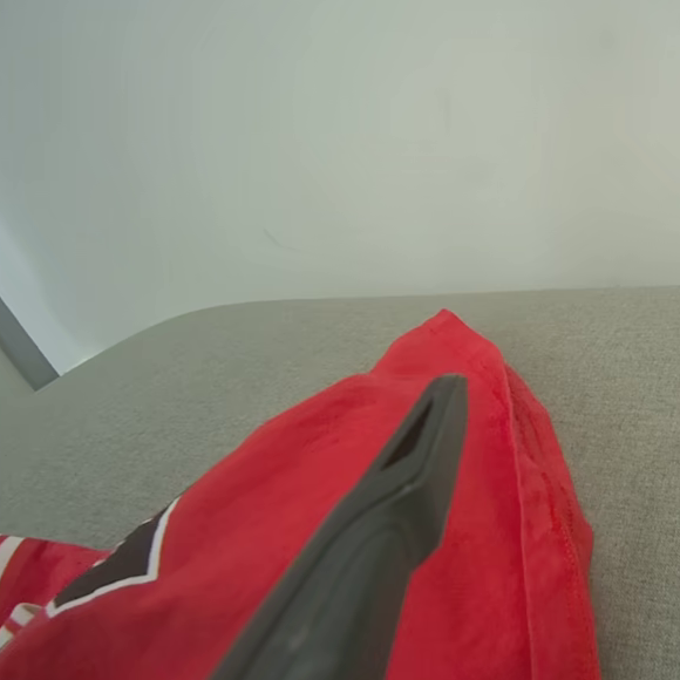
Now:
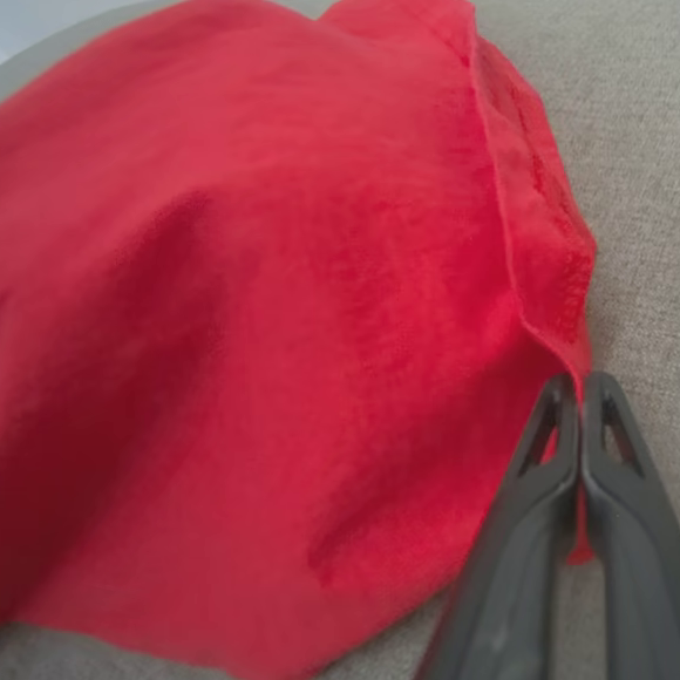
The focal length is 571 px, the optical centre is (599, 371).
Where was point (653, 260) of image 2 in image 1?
[634, 541]
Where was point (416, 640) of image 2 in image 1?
out of view
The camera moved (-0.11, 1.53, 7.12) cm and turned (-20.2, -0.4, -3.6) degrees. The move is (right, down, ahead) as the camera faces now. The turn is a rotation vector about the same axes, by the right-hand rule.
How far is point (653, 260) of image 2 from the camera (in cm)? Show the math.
Same point in image 1: (634, 541)
Lens distortion: small
With the camera's turn undone = (634, 541) rotated by (20.2, 0.4, 3.6) degrees = (632, 337)
Shift in y = 337 − 260 = 77 px
Pixels from centre = 337 − 371 = -34 px
Depth = (focal length × move down − pixels from centre × move ahead) / shift = (571 × 1.53 − (-34) × 7.12) / 77 = (873.63 − (-242.08)) / 77 = 1115.71 / 77 = 14.5 cm
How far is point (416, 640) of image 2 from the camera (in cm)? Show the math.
Same point in image 1: out of view, so can't triangulate
Estimated depth ≈ 10.6 cm
